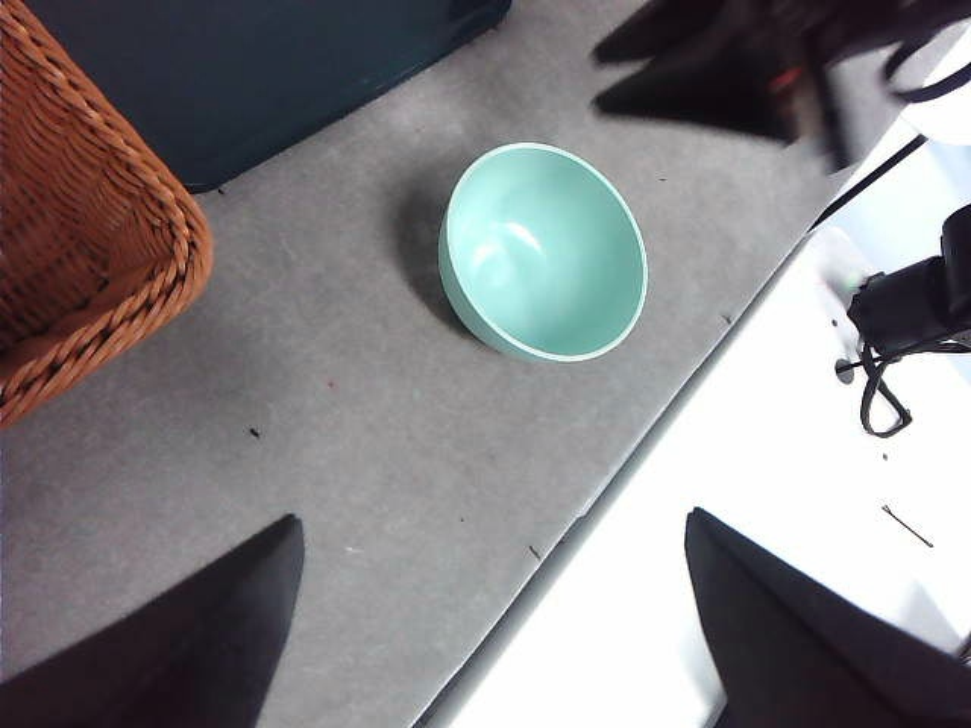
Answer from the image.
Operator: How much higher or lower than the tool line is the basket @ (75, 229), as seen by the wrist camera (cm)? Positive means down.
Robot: -2.1
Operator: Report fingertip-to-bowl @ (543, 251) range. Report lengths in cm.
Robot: 30.9
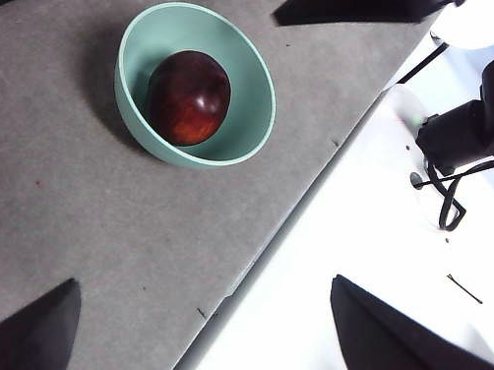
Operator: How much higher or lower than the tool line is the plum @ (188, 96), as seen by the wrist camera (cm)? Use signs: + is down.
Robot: -2.0
